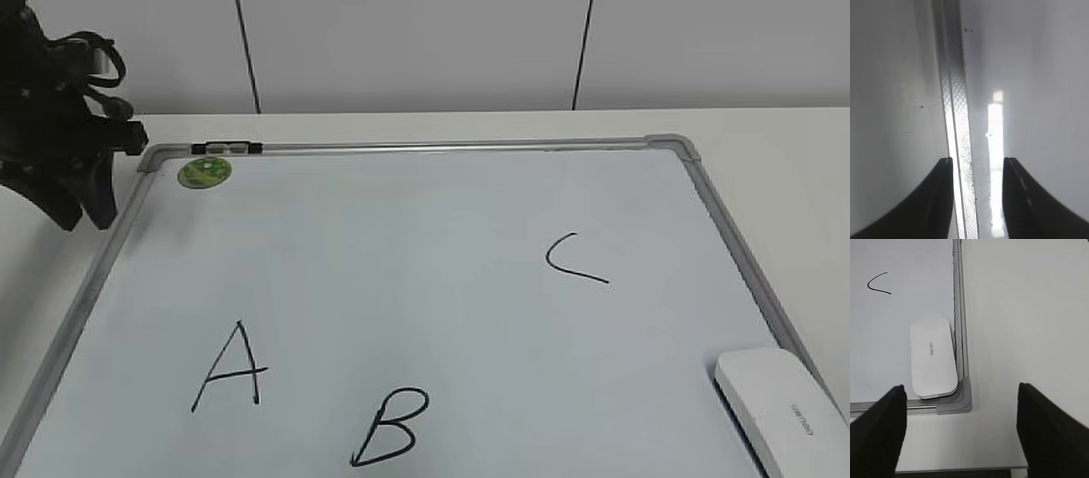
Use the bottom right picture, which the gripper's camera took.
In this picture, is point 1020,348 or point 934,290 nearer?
point 1020,348

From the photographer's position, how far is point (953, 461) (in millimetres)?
302

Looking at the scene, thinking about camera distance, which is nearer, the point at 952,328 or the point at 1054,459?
the point at 1054,459

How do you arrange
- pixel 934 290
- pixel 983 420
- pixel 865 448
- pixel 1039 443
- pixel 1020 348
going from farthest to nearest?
pixel 934 290 → pixel 1020 348 → pixel 983 420 → pixel 1039 443 → pixel 865 448

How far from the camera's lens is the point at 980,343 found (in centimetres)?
39.3

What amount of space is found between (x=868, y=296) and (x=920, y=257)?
143mm

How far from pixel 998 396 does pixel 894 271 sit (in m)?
0.334

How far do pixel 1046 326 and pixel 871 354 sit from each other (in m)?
0.288

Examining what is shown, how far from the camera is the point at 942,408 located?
12.87 inches

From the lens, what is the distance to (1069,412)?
330 mm

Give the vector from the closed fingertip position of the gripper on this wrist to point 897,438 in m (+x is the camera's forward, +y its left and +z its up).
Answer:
(-0.018, 0.026, -0.013)

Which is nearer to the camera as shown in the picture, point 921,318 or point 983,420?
point 983,420

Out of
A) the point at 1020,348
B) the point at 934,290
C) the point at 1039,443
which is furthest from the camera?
the point at 934,290

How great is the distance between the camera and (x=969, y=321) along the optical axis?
0.417 metres

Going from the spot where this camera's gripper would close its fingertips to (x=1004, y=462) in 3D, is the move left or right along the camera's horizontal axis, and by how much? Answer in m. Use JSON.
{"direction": "right", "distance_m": 0.047}

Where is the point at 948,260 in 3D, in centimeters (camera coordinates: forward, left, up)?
(50.6, 4.4, 20.6)

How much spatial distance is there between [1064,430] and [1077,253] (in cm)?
53.2

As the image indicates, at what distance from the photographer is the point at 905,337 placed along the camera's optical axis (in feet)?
1.305

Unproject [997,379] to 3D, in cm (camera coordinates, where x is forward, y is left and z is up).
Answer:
(35.8, -4.1, -3.1)

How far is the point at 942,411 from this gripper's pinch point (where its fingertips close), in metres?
0.214

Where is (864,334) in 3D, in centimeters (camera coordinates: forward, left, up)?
(40.3, 17.4, 4.0)

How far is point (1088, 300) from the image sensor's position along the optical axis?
0.441 m

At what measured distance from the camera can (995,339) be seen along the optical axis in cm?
39.6

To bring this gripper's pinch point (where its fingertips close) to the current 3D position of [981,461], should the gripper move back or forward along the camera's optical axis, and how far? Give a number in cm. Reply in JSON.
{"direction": "forward", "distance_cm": 18.0}

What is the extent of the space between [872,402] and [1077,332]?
1.088ft

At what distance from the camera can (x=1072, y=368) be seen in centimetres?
36.5

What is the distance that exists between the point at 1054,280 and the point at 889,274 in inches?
12.79
